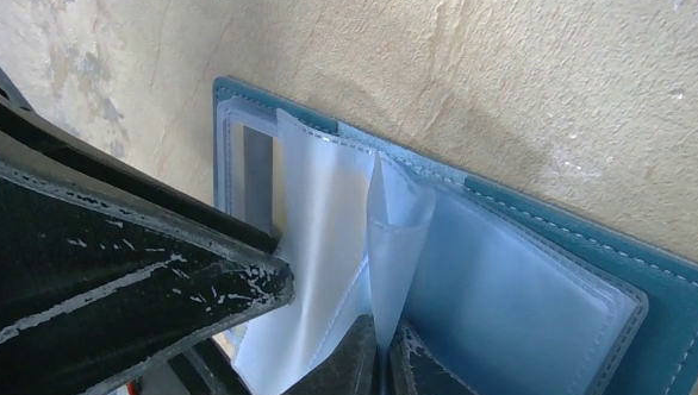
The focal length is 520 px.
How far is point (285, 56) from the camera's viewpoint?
0.15 meters

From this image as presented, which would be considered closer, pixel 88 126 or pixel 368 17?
pixel 368 17

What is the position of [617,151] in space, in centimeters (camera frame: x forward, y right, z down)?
(9.5, 5.1, -0.9)

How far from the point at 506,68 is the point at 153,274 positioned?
0.310 feet

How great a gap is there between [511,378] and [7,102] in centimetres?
13.4

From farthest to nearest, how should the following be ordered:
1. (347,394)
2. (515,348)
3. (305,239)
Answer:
(305,239) > (515,348) > (347,394)

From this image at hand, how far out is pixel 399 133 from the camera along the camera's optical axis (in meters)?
0.13

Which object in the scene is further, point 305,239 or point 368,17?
point 305,239

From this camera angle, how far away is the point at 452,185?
121mm

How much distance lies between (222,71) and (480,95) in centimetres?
9.9

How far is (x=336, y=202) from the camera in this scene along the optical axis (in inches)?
5.75

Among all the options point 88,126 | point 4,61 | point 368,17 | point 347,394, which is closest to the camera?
point 347,394

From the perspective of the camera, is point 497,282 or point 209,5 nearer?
point 497,282

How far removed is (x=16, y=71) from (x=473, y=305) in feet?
1.10

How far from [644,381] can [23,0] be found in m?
0.33

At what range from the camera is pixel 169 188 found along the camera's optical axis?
14.7 cm

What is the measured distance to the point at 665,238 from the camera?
92mm

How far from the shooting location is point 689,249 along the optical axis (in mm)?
89

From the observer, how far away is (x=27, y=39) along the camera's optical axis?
0.997 ft

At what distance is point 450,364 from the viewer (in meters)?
0.12

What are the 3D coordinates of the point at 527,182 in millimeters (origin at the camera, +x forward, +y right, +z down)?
(110, 39, -3)

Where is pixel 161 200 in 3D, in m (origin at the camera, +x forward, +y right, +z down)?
(0.141, -0.049, 0.001)

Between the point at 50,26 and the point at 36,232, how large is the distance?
205 millimetres
